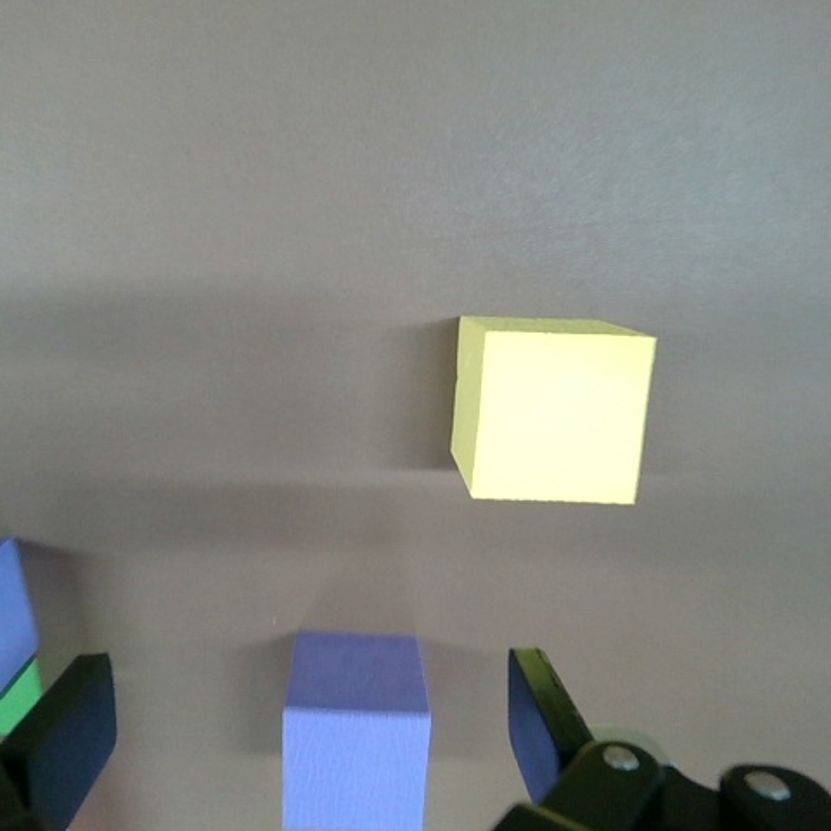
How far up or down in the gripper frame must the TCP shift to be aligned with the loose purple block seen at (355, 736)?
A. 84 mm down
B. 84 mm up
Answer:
A. 84 mm down
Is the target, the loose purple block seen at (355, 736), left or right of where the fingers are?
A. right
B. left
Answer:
A. right
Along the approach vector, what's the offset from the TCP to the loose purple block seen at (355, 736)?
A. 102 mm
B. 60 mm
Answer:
A. 102 mm
